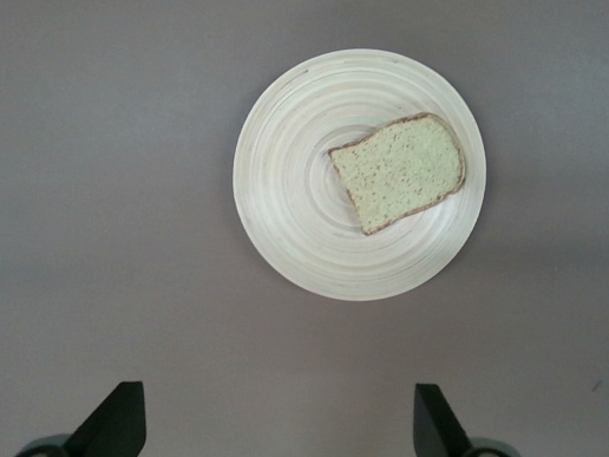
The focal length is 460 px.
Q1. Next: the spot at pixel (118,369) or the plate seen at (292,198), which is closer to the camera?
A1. plate seen at (292,198)

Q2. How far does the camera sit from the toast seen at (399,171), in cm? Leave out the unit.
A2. 54.9

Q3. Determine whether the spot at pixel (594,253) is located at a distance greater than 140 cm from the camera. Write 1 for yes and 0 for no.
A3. 0

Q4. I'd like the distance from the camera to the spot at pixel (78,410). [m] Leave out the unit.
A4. 0.693

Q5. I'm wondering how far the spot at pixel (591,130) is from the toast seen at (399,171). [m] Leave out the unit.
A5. 0.240

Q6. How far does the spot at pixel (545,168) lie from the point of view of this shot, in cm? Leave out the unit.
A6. 56.4

